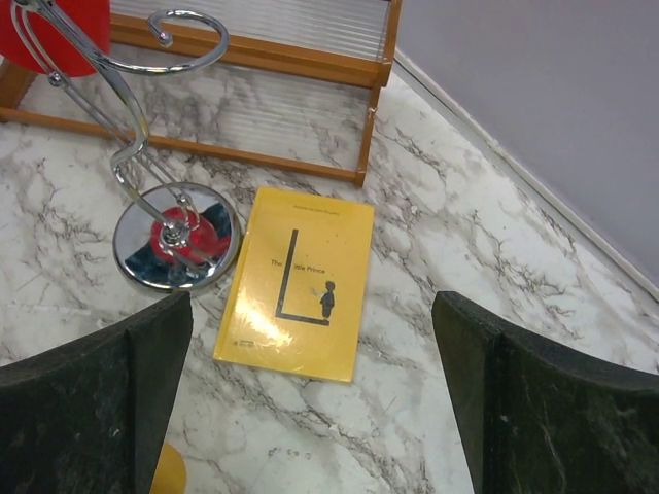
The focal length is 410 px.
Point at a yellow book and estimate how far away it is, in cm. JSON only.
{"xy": [291, 319], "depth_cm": 44.4}
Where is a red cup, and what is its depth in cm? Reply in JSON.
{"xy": [69, 61], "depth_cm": 28.5}
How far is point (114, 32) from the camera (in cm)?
41.9
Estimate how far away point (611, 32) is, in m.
0.41
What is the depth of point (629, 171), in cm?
46.9
